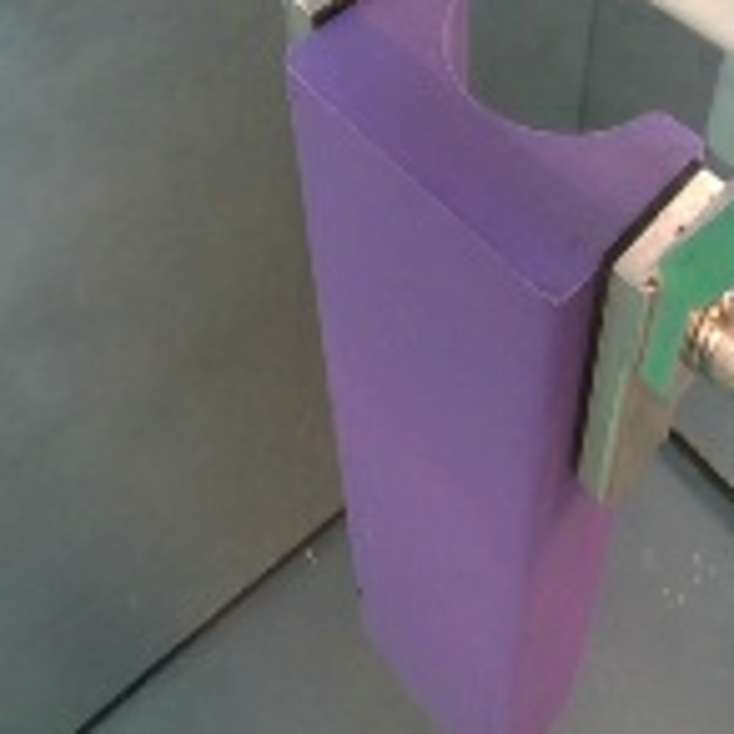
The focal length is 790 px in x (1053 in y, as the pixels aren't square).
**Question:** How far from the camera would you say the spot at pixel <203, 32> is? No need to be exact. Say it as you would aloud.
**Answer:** three hundred fifty-seven millimetres

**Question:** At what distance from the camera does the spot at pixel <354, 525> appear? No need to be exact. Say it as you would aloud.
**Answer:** two hundred five millimetres

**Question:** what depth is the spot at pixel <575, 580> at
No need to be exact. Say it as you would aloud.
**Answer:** one hundred seventy millimetres

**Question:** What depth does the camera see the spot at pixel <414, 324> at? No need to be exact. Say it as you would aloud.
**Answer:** one hundred thirty-five millimetres

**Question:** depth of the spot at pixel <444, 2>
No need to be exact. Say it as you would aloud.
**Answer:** one hundred thirty-eight millimetres

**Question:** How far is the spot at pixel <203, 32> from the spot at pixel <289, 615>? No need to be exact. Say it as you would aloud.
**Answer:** one hundred ninety-seven millimetres

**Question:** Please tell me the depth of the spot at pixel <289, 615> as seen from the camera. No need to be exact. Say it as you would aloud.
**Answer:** three hundred sixty-one millimetres

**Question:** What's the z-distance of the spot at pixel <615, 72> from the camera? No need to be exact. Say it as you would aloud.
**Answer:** four hundred forty-one millimetres

